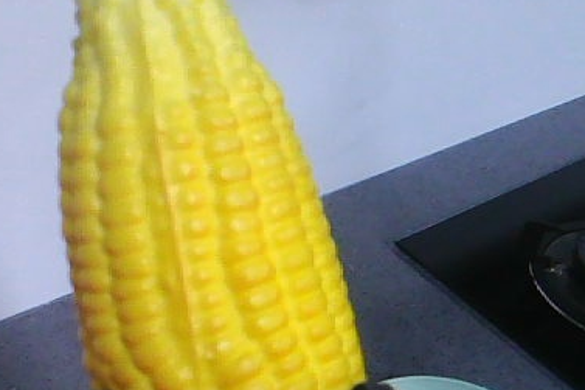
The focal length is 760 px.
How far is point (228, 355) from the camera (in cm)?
10.6
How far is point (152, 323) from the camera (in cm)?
10.6
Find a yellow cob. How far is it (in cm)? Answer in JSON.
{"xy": [211, 295], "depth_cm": 10.6}
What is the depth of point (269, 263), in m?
0.108
